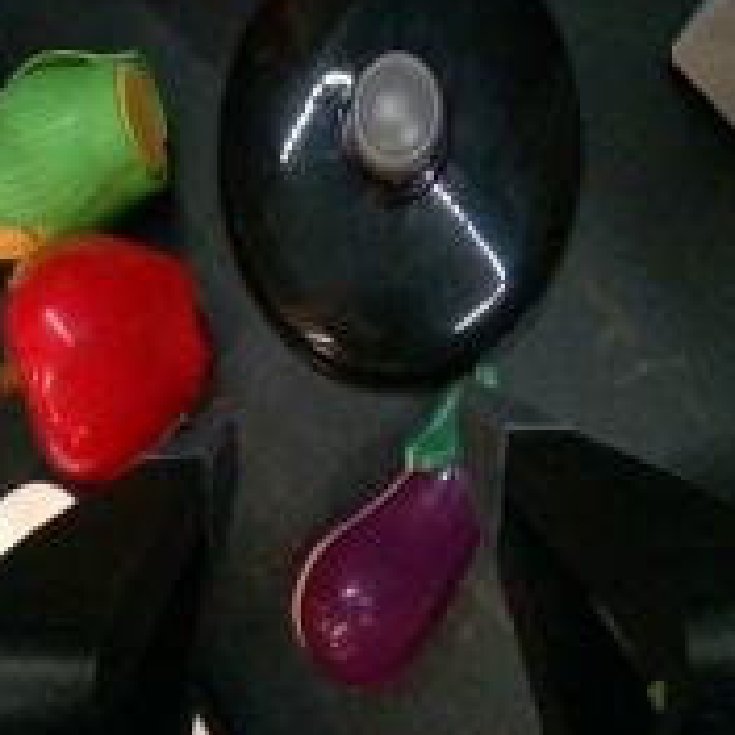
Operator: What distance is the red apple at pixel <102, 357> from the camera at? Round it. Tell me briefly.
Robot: Roughly 0.18 meters.
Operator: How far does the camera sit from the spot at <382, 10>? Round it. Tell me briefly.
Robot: Close to 0.21 meters.
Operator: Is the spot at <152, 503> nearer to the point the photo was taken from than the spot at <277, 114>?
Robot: Yes
